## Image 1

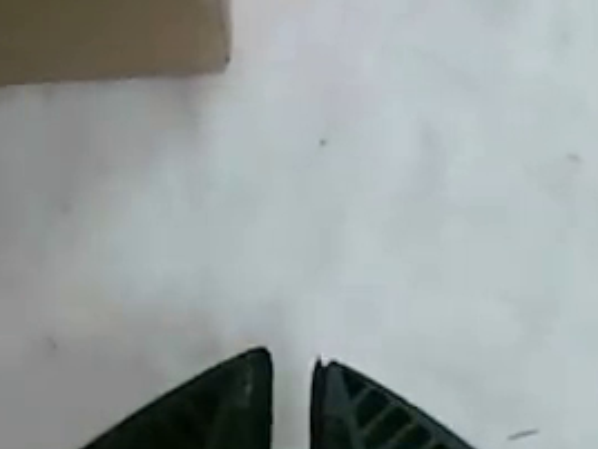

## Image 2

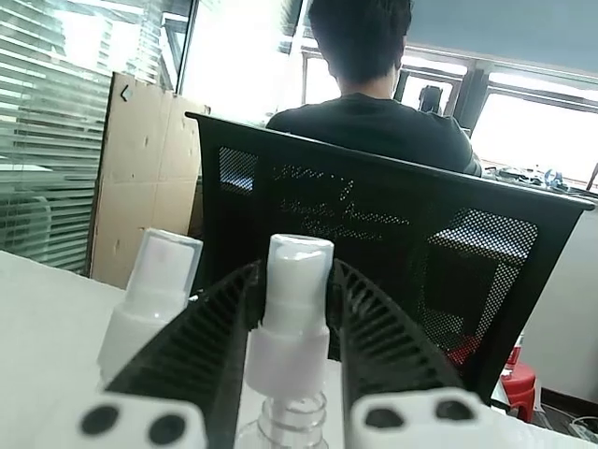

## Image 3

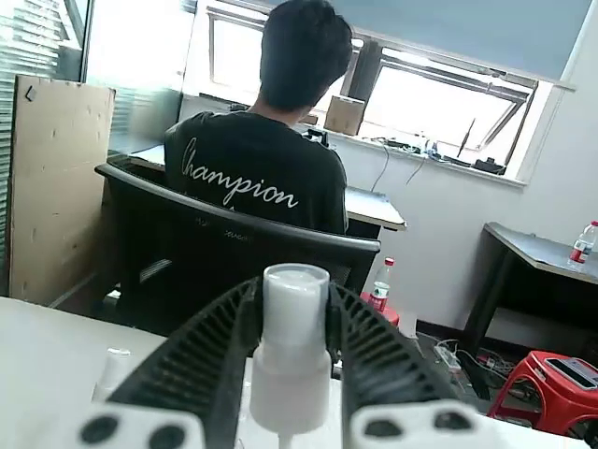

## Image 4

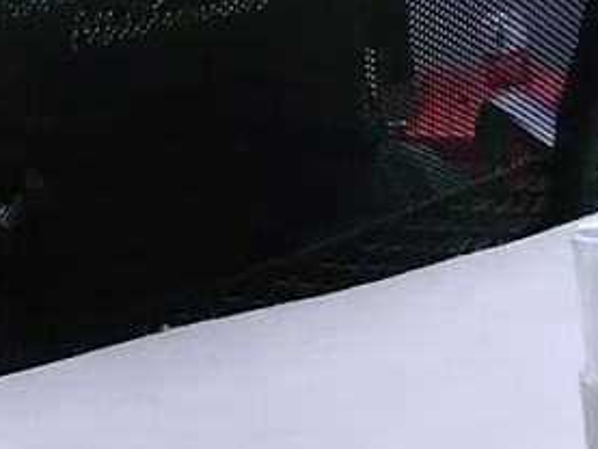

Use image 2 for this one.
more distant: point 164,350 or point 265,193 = Point 265,193.
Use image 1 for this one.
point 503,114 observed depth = 18.0 cm.
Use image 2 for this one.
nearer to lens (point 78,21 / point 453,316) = Point 453,316.
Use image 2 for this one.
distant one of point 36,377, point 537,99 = Point 537,99.
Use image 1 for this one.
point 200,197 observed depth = 17.7 cm.
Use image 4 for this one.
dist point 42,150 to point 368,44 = 19.1 cm.
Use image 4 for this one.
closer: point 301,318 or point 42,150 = Point 301,318.
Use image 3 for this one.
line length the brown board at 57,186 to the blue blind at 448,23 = 156.3 cm.
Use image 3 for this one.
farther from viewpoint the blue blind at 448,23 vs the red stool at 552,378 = The blue blind.
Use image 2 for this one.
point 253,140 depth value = 48.9 cm.
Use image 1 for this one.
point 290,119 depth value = 18.0 cm.
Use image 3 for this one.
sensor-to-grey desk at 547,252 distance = 167.2 cm.
